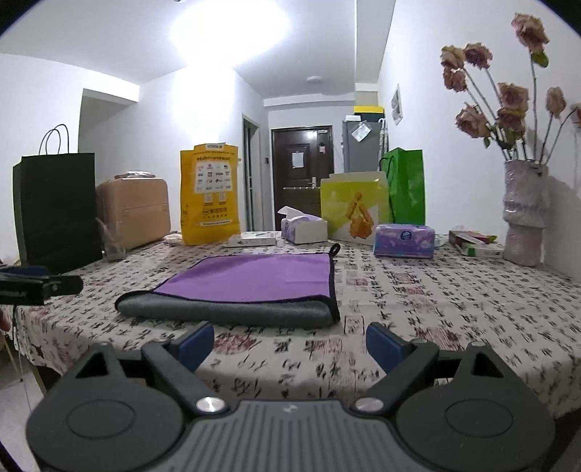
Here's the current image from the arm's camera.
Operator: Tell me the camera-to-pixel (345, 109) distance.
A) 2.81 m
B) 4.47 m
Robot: B
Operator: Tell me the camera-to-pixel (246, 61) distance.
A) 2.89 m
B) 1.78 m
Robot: A
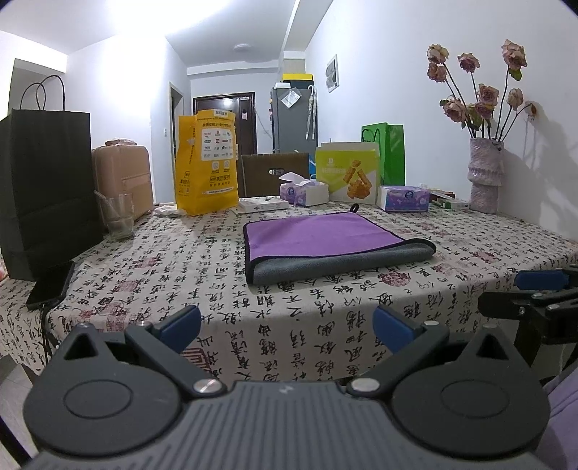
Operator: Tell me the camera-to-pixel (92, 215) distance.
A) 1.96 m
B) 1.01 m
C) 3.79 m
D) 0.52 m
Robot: D
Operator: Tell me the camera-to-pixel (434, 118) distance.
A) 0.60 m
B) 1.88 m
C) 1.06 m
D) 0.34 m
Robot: C
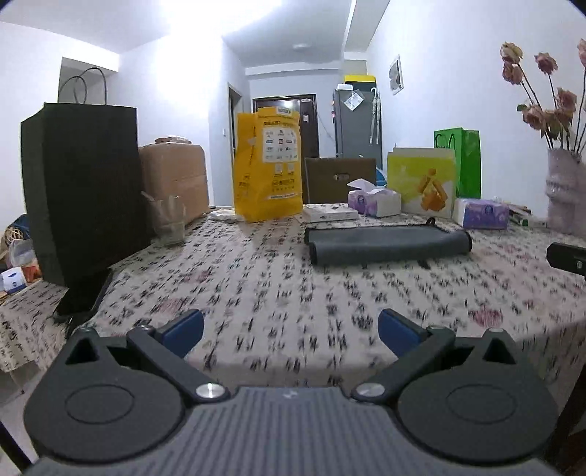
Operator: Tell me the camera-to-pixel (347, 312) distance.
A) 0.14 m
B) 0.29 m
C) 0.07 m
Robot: B
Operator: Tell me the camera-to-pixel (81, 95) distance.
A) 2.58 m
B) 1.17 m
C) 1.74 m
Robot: A
